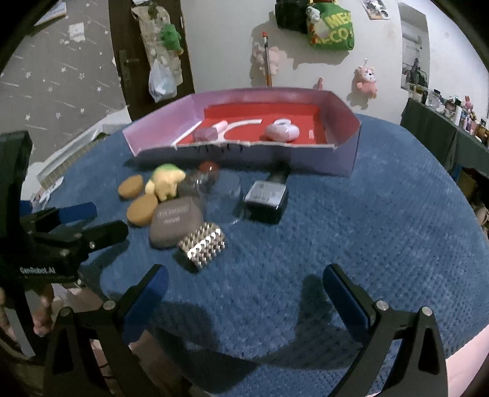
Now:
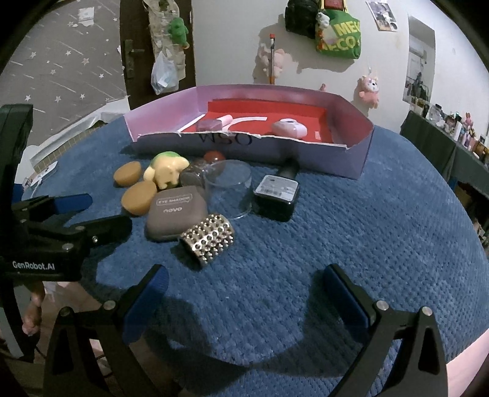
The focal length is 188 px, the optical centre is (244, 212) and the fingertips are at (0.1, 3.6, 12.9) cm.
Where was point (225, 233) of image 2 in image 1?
[217, 239]
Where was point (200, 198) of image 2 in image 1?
[195, 208]
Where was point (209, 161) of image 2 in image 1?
[204, 171]
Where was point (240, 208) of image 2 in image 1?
[233, 214]
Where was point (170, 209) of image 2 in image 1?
[170, 219]
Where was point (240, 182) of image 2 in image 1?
[231, 190]
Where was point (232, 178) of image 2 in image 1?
[225, 186]
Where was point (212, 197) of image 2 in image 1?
[208, 206]
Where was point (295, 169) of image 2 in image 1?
[286, 172]
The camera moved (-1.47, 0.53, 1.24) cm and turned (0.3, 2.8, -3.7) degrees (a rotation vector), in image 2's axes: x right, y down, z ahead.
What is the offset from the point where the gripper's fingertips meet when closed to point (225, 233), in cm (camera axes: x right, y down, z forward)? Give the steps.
In image 1: (217, 239)
Lens distortion: small
Corrected for the turn = (217, 239) rotated by (-0.3, -2.8, 3.7) degrees = (206, 238)
Parallax in x = 206 - 225 = -19 px
Pixels from centre = 206 - 244 = -38 px
Depth = (focal length * move right - pixels from centre * move ahead) / parallax = (188 * (-1.47) - (-38) * 1.24) / (-19) = (-276.36 - (-47.12)) / (-19) = -229.24 / (-19) = 12.1 cm
Right of the camera = (x - centre x) * depth / focal length = (225 - 244) * 12.1 / 188 = -1.2 cm
Down from the camera = (y - centre y) * depth / focal length = (233 - 212) * 12.1 / 188 = 1.4 cm
Offset = (right, down, depth) - fingertips = (-1.2, 1.4, 12.1) - (0.1, 3.6, 12.9) = (-1.3, -2.2, -0.8) cm
Between the fingers? no
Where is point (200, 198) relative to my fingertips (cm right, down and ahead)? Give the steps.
In image 1: (195, 208)
Lens distortion: small
Corrected for the turn = (195, 208) rotated by (-0.3, -2.8, 3.7) degrees = (185, 205)
Parallax in x = 185 - 200 = -15 px
Pixels from centre = 185 - 244 = -59 px
Depth = (focal length * move right - pixels from centre * move ahead) / parallax = (188 * (-1.47) - (-59) * 1.24) / (-15) = (-276.36 - (-73.16)) / (-15) = -203.2 / (-15) = 13.5 cm
Right of the camera = (x - centre x) * depth / focal length = (200 - 244) * 13.5 / 188 = -3.2 cm
Down from the camera = (y - centre y) * depth / focal length = (198 - 212) * 13.5 / 188 = -1.0 cm
Offset = (right, down, depth) - fingertips = (-3.2, -1.0, 13.5) - (0.1, 3.6, 12.9) = (-3.3, -4.6, 0.6) cm
Between the fingers? no
